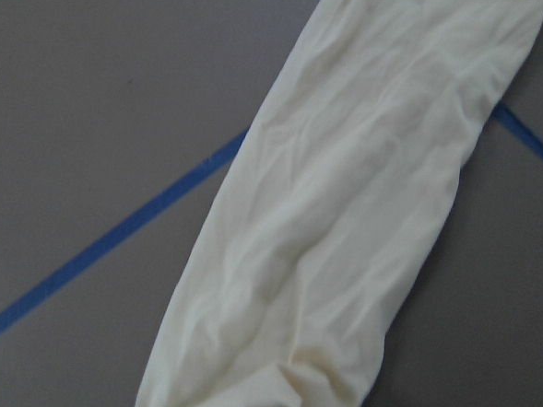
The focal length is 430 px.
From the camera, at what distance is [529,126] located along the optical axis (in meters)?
0.22

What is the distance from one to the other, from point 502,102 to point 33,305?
10.53 inches

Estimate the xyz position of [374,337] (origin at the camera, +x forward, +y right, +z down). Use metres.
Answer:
(0.188, 0.045, 0.059)

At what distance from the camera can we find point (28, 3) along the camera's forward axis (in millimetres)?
304

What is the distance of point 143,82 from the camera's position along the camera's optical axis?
0.868ft

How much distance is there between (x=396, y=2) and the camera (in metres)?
0.26

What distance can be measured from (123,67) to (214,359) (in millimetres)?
188

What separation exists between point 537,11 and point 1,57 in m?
0.34

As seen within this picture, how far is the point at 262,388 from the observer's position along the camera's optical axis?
18.2cm

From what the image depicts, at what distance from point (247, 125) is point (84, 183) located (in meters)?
0.10

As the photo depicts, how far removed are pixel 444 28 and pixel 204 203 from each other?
6.64 inches

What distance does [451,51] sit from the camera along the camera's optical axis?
0.777 feet

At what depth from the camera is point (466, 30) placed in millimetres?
243

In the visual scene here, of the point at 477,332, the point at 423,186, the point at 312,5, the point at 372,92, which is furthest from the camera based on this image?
the point at 312,5

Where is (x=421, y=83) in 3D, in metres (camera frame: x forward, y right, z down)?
(0.230, 0.080, -0.064)

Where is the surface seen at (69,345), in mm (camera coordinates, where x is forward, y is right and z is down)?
(211, -100, 71)

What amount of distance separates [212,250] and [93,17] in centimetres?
19.0

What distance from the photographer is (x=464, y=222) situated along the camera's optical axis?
0.21 meters

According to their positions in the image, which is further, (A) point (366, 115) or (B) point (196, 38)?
(B) point (196, 38)

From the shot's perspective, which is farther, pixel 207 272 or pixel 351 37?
pixel 351 37

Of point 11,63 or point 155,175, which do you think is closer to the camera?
point 155,175

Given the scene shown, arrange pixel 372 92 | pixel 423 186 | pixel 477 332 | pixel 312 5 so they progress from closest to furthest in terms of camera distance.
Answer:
pixel 477 332
pixel 423 186
pixel 372 92
pixel 312 5

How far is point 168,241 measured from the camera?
22.4cm
